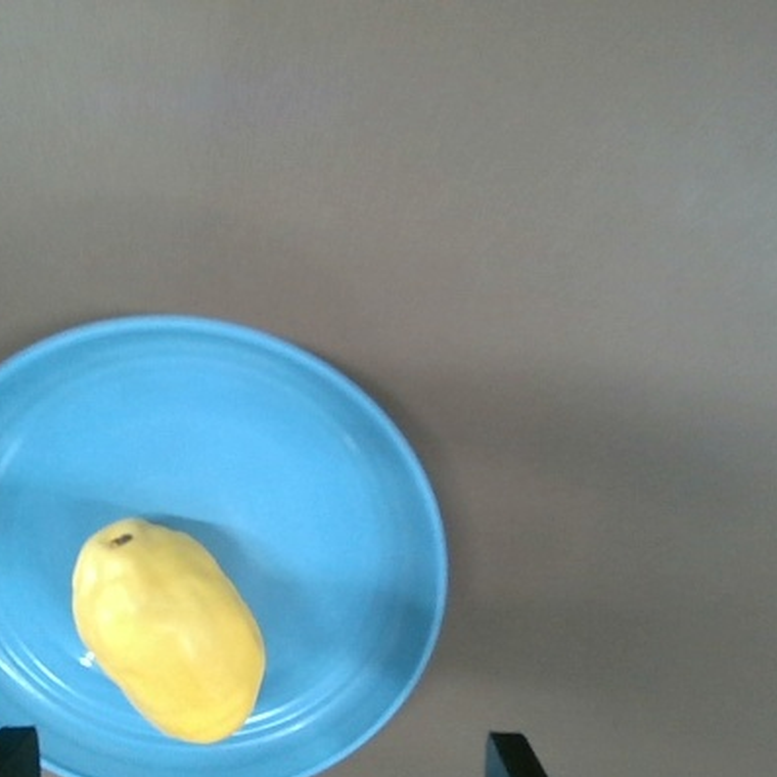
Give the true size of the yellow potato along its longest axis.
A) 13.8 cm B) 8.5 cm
B) 8.5 cm
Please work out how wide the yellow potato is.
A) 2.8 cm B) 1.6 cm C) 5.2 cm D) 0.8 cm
C) 5.2 cm
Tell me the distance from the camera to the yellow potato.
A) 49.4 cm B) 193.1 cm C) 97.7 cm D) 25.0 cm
D) 25.0 cm
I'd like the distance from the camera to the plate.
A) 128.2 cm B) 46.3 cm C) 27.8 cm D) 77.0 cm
C) 27.8 cm
